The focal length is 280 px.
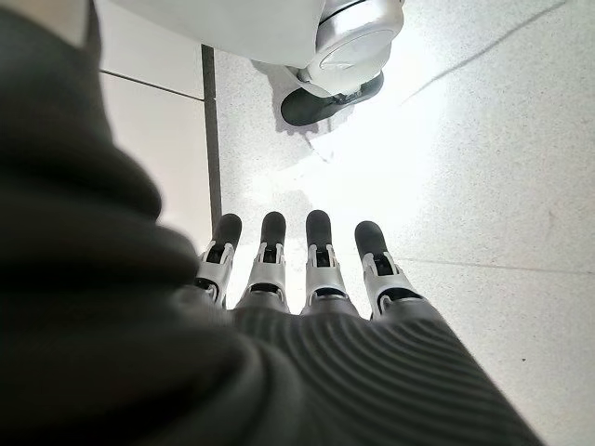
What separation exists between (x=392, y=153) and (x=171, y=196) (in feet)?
1.353

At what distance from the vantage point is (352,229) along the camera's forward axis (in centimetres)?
59.1

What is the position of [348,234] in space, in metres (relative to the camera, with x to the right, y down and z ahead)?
(0.161, 0.020, 0.596)

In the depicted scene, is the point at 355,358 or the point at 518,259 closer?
the point at 355,358

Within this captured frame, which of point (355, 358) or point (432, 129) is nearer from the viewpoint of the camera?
point (355, 358)

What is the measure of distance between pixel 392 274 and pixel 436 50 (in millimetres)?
544

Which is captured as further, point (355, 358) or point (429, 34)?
point (429, 34)

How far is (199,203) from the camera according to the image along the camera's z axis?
49.2cm

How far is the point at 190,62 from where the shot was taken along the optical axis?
0.439m

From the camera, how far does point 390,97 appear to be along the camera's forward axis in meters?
0.511

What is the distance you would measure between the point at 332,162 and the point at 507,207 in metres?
0.326

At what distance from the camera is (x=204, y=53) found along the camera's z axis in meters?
0.516

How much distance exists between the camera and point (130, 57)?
12.66 inches

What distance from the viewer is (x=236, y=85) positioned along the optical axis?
0.566 meters

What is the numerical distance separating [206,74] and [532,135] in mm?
590

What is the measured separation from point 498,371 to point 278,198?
1.943 ft

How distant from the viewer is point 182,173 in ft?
1.426

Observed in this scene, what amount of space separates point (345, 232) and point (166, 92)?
421mm

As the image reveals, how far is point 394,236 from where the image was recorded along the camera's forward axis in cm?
57.5

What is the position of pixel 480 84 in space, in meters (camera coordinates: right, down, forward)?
(0.351, -0.240, 0.467)

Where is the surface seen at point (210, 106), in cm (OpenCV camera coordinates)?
(-12.9, -24.3, 56.6)
